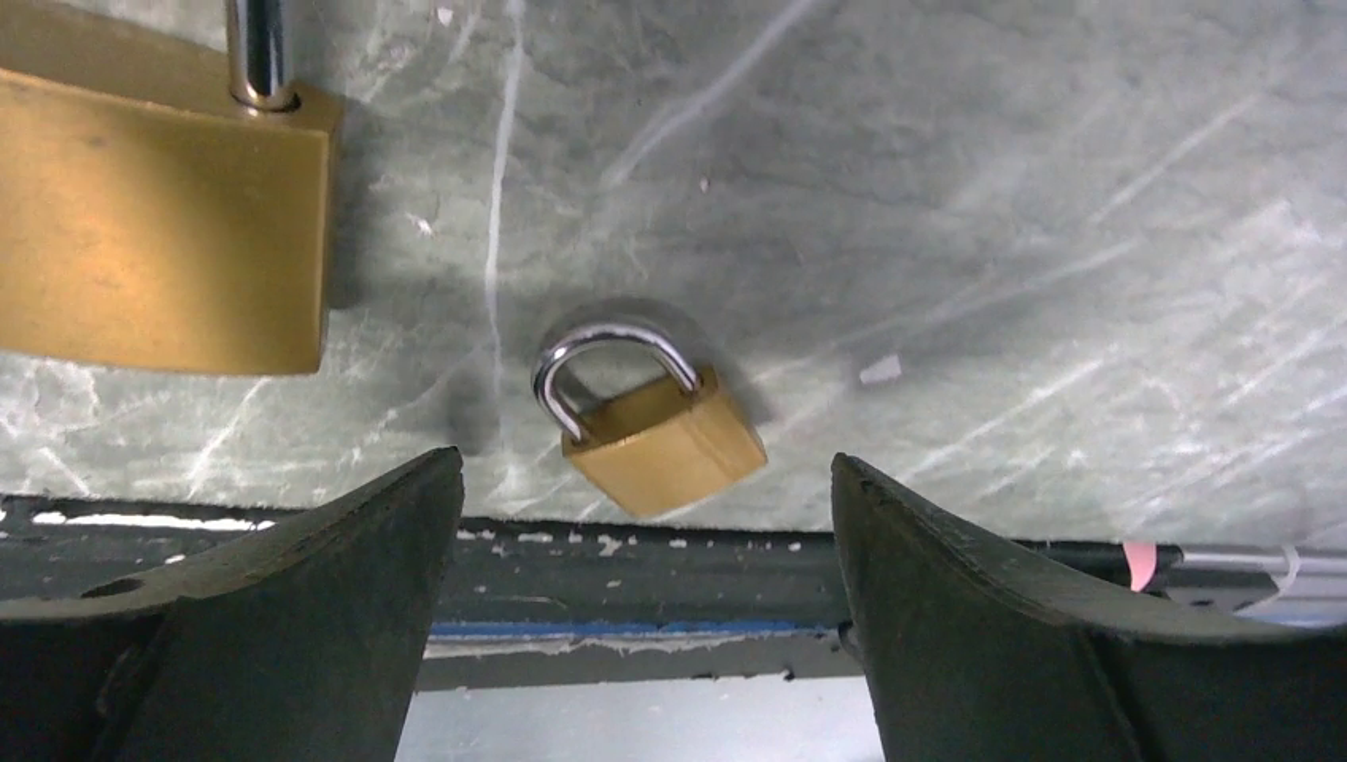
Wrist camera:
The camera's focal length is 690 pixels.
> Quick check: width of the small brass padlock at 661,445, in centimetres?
3.6 cm
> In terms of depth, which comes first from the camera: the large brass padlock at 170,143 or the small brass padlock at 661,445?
The large brass padlock
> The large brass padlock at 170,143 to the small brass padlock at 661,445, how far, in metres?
0.095 m
